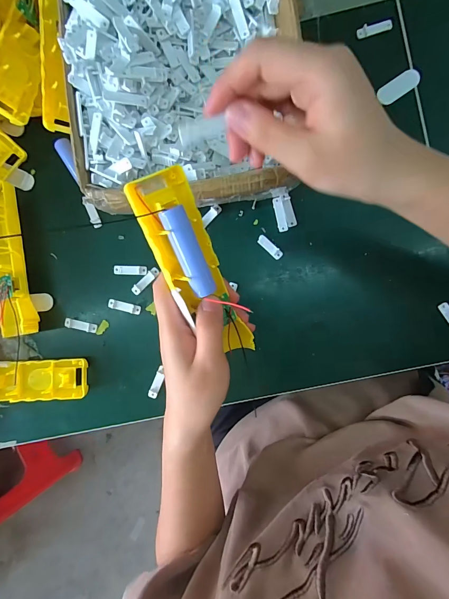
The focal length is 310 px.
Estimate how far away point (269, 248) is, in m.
0.34
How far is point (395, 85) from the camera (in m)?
0.33
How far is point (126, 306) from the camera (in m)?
0.35
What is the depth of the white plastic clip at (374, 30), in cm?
33.8
